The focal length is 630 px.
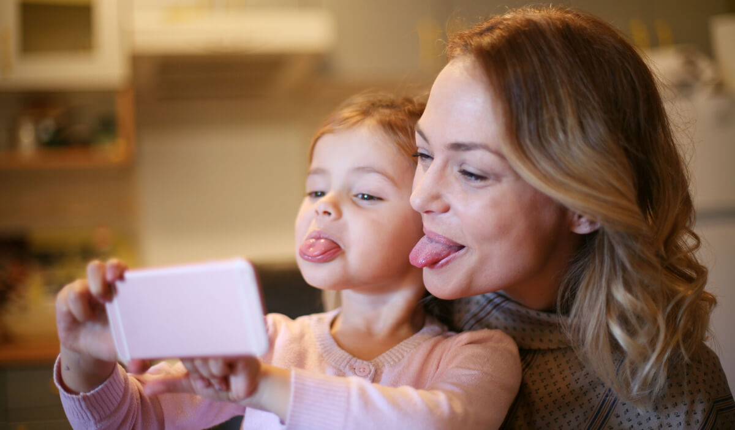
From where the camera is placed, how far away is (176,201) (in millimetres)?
3027

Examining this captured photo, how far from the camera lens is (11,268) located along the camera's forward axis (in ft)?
8.97

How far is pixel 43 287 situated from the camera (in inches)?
107

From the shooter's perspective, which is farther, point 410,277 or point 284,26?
point 284,26

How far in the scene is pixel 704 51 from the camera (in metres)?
3.35

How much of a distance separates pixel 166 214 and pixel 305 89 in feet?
2.98

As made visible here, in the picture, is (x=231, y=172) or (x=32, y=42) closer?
(x=32, y=42)

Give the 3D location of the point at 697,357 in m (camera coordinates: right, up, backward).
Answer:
(0.43, -0.19, -0.82)

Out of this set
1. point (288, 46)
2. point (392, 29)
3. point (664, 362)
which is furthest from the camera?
point (392, 29)

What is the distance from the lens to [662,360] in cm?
76

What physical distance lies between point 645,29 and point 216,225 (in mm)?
2390

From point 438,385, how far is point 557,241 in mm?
271

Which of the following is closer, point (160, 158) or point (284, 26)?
point (284, 26)

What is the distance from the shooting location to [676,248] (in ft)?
2.76

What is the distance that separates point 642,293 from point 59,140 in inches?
100

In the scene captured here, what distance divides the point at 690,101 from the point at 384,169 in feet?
6.48

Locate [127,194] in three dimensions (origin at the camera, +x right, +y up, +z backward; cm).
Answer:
(-113, 10, -295)

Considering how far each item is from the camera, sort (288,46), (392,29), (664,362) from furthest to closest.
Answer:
(392,29) > (288,46) > (664,362)

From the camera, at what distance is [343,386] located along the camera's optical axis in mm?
598

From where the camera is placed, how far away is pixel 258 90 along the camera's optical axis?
122 inches

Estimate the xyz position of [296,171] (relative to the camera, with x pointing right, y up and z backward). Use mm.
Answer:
(-358, 219, -3182)

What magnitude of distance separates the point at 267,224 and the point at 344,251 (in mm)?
2388

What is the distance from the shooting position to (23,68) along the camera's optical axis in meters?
2.52
